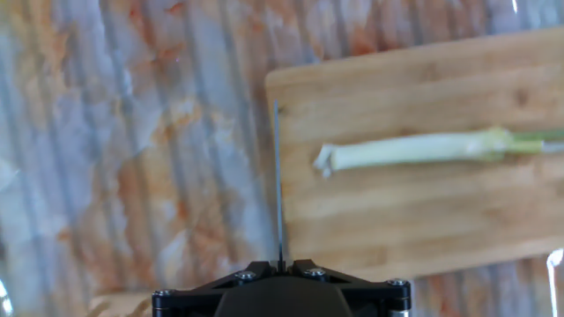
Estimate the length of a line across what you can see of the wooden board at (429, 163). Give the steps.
Actual size ≈ 23.8 cm
Edge pixels: (413, 49), (444, 270)
Size in the image = √((444 − 413)² + (270 − 49)²) = 223 px
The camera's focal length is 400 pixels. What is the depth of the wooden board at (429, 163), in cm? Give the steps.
Distance from the camera = focal length × actual size / size in the image = 400 × 23.8 / 223 = 42.7 cm
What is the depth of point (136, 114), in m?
0.43
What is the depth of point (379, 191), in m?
0.42
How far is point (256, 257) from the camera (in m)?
0.44
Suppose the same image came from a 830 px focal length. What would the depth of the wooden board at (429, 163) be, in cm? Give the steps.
Distance from the camera = focal length × actual size / size in the image = 830 × 23.8 / 223 = 88.6 cm
